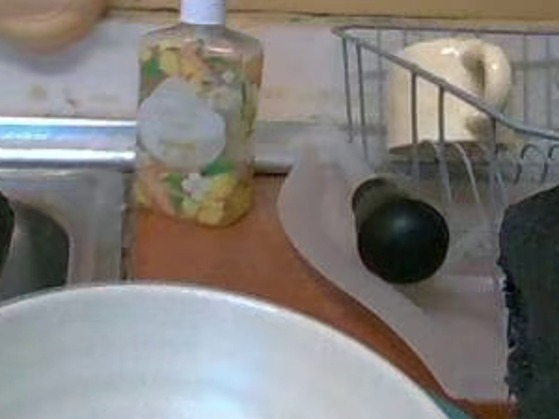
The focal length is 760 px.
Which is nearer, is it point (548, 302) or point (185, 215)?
point (548, 302)

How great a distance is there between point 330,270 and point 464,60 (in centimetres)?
18.2

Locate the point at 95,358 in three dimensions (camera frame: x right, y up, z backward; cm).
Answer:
(-6.2, -5.0, -25.4)

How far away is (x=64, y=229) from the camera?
0.47 m

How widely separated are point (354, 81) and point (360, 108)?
24 millimetres

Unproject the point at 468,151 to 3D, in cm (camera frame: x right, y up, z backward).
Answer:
(12.3, 3.9, -50.8)

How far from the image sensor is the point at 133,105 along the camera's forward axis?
596 mm

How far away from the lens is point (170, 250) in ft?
1.53

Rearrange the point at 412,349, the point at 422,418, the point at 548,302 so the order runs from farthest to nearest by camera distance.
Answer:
the point at 412,349 > the point at 422,418 > the point at 548,302

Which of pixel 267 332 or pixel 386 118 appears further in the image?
pixel 386 118

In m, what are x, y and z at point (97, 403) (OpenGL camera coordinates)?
(-0.061, -0.064, -0.252)

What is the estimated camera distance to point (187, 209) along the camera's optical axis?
1.620 feet

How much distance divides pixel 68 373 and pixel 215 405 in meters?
0.05

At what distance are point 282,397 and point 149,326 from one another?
5.0cm

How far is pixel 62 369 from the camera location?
0.814 feet

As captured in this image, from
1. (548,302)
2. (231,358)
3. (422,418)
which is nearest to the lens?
(548,302)

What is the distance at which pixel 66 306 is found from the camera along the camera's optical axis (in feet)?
0.83

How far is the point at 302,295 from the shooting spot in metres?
0.43

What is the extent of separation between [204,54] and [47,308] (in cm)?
24.8

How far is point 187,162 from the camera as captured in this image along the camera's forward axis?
481mm

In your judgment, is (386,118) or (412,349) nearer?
(412,349)

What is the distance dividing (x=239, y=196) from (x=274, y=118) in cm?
13.2

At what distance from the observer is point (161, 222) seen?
0.50m
